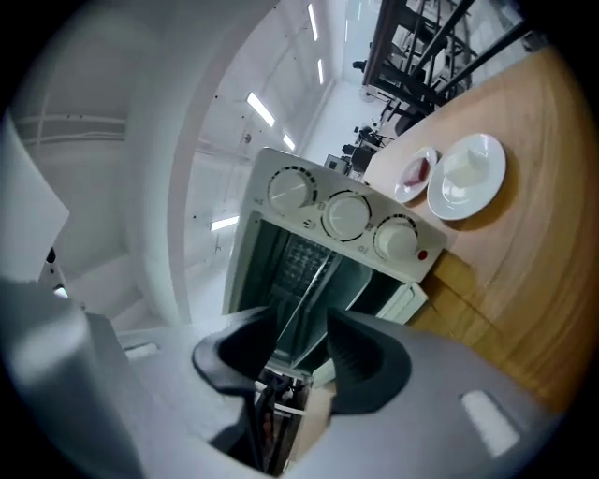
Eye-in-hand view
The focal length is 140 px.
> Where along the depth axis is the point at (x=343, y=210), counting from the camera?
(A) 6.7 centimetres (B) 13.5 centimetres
(B) 13.5 centimetres
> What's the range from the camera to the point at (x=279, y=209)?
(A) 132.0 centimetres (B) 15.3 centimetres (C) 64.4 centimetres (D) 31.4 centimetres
(B) 15.3 centimetres
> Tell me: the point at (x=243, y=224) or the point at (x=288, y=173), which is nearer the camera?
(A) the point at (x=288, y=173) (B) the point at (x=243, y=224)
(A) the point at (x=288, y=173)
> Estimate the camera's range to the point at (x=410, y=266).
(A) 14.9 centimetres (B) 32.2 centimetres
(A) 14.9 centimetres
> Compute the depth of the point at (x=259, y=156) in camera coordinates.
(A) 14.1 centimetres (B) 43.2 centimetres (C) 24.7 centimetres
(A) 14.1 centimetres
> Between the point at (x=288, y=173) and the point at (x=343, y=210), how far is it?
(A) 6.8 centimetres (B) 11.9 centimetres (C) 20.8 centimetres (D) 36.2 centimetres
(A) 6.8 centimetres
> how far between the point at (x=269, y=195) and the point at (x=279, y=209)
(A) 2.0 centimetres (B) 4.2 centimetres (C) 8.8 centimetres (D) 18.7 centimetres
(A) 2.0 centimetres
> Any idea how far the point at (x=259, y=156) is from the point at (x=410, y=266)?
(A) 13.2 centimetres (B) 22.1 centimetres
(B) 22.1 centimetres
